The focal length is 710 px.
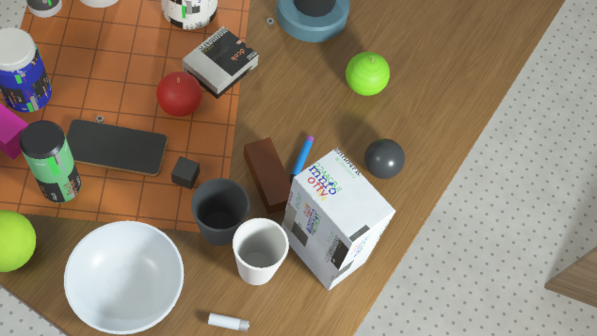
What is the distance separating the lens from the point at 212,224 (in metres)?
0.943

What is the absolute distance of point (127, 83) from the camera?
103.3 centimetres

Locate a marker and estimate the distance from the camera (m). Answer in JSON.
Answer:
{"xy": [301, 157], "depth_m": 0.998}

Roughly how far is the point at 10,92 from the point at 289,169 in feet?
1.294

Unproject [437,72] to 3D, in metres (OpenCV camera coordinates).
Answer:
(0.213, -0.146, 1.107)

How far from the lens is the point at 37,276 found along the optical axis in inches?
34.91

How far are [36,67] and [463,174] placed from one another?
139.4cm

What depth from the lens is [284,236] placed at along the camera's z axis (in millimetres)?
857

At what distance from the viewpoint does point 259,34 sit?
3.616 feet

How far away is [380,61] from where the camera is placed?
3.389 feet

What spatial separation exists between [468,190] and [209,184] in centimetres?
127.4

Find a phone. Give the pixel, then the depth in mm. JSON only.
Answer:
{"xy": [117, 147], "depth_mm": 974}

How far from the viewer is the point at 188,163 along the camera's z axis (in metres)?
0.952

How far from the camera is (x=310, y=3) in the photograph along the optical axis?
3.477 feet

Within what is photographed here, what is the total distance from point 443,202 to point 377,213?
1243 mm

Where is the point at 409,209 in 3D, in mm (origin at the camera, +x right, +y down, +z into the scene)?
(154, 58, 993)
